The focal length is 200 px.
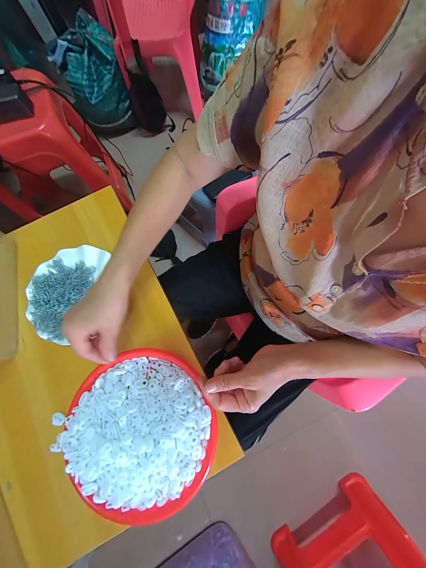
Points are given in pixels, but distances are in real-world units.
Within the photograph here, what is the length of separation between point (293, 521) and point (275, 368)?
0.835m

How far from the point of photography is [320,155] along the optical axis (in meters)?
0.194

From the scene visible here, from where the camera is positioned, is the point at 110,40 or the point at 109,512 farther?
the point at 110,40

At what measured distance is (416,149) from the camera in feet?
0.467

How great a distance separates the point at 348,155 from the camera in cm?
18.2

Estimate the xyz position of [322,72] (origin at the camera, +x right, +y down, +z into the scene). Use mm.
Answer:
(85, -162, 159)

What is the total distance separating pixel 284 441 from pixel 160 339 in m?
0.707

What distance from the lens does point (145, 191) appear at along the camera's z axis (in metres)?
0.305

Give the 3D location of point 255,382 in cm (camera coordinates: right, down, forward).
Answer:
(5.3, 12.4, 25.1)

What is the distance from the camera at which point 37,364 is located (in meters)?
0.406

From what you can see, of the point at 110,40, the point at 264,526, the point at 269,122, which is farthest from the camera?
the point at 110,40

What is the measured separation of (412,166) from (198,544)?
103.2cm

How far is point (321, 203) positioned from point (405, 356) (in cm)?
24.4

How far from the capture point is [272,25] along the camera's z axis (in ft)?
0.561

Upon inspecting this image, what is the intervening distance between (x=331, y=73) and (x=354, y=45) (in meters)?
0.017

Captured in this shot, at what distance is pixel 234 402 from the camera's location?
263 mm

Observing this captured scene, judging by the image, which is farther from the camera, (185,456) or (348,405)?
(348,405)

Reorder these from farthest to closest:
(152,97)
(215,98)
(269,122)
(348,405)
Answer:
1. (152,97)
2. (348,405)
3. (215,98)
4. (269,122)

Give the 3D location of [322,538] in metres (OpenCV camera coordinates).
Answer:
(0.321, 0.743, 0.572)

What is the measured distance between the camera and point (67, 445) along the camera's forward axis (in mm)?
304

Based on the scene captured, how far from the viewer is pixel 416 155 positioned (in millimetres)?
143

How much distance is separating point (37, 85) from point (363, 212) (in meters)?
0.861

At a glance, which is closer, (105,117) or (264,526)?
(264,526)
